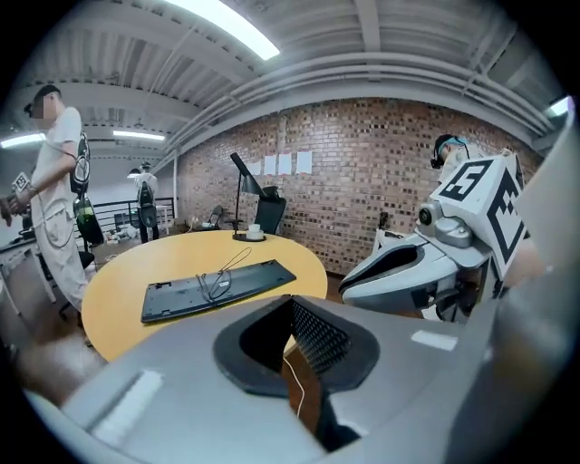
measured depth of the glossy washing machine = Not found
keyboard (x, y) = (218, 289)
point-to-point distance point (262, 138)–point (168, 233) = 3.46 m
